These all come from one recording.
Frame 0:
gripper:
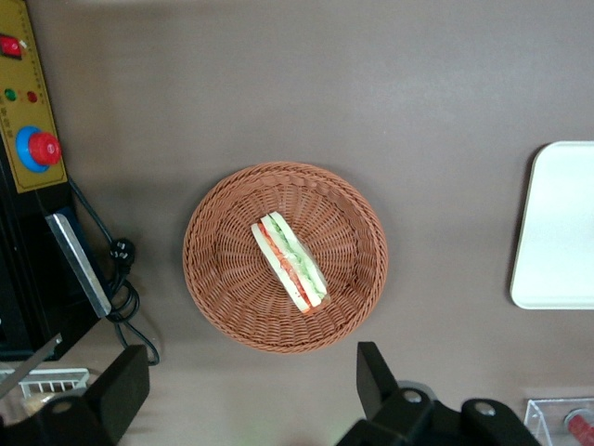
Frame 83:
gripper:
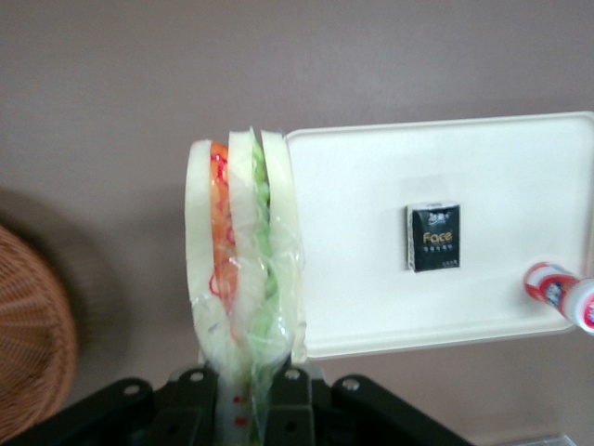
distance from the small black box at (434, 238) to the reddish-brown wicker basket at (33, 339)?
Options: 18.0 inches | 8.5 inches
18.0 inches
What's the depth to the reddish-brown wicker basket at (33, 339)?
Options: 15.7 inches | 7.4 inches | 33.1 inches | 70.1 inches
15.7 inches
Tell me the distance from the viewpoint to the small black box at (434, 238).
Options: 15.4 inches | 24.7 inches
15.4 inches
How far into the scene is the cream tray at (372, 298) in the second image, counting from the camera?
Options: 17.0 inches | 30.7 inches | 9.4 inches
17.0 inches
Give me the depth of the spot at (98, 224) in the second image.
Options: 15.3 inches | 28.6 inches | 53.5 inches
15.3 inches
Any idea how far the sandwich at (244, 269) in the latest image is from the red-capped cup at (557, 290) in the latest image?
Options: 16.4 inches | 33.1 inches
16.4 inches
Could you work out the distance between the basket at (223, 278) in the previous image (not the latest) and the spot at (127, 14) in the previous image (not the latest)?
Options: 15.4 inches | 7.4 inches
15.4 inches
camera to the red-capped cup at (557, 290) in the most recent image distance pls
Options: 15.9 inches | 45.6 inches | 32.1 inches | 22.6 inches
15.9 inches
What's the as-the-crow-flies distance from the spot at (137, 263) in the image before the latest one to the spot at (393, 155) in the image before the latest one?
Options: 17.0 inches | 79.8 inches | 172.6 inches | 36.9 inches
17.0 inches
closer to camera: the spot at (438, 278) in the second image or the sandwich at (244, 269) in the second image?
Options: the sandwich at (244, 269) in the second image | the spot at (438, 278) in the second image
the sandwich at (244, 269) in the second image
